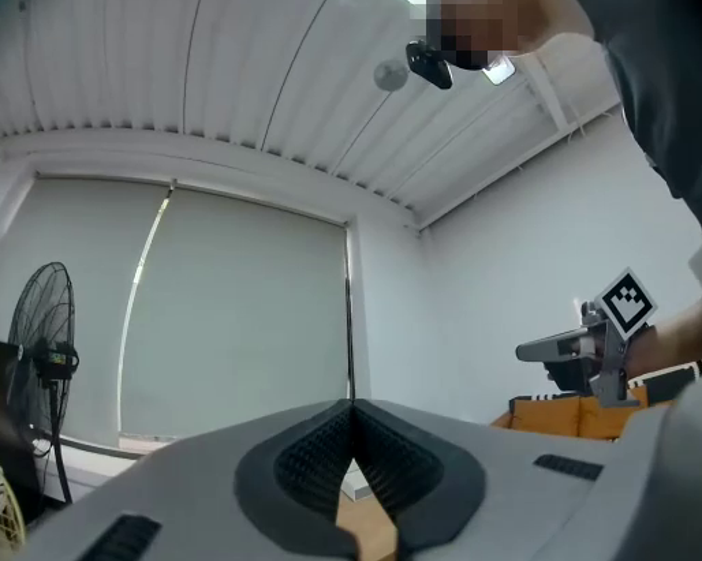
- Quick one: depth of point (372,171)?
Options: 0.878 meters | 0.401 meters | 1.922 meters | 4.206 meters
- 1.922 meters
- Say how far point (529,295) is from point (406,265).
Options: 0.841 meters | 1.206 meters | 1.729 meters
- 1.206 meters
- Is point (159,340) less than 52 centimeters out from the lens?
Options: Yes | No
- No
